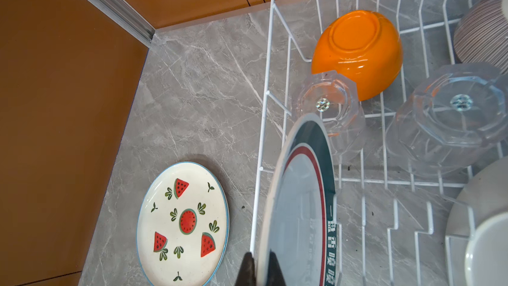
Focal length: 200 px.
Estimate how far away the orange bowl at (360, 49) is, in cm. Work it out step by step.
True size: about 10.3 cm
Edge pixels: (324, 31), (398, 73)
Size in the image = sqrt((398 - 324)^2 + (73 - 31)^2) = 85 px
Distance = focal length * true size / size in the image = 200 * 10.3 / 85 = 24.2 cm
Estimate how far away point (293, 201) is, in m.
0.14
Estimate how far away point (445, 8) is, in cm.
27.8
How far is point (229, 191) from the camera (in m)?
0.35
